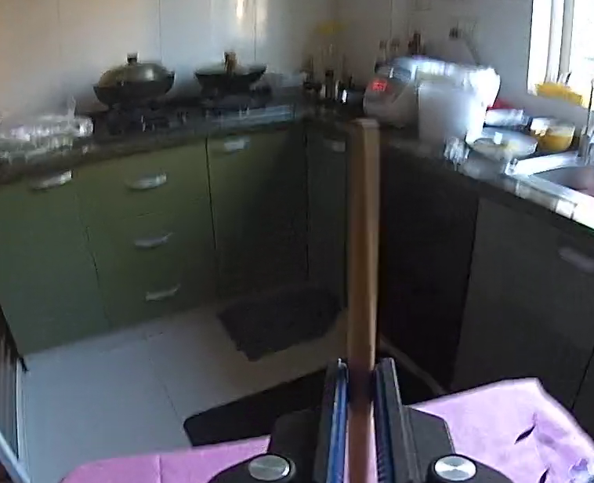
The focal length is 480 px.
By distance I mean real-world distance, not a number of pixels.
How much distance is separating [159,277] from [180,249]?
0.137 m

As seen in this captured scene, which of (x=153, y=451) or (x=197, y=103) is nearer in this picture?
(x=153, y=451)

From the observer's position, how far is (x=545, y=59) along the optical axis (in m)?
1.444

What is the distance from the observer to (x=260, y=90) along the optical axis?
205.2cm

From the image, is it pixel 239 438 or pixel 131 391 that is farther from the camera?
pixel 131 391

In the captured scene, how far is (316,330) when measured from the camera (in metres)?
1.832

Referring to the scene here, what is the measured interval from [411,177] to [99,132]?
1.123 m

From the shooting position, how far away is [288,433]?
0.093 meters

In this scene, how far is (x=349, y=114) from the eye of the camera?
67.55 inches

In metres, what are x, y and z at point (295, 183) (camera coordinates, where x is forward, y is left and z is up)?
(1.877, 0.006, 0.224)

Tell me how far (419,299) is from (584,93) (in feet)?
2.788

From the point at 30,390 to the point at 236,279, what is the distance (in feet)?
3.104

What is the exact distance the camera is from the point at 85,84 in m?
1.818

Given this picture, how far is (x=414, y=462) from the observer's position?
0.265 feet

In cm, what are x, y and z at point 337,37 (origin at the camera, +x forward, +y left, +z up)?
(222.3, -17.8, 100.5)

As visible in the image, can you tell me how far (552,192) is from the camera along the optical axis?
963 mm

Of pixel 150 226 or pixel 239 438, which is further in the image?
pixel 150 226

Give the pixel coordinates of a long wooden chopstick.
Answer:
[366, 245]
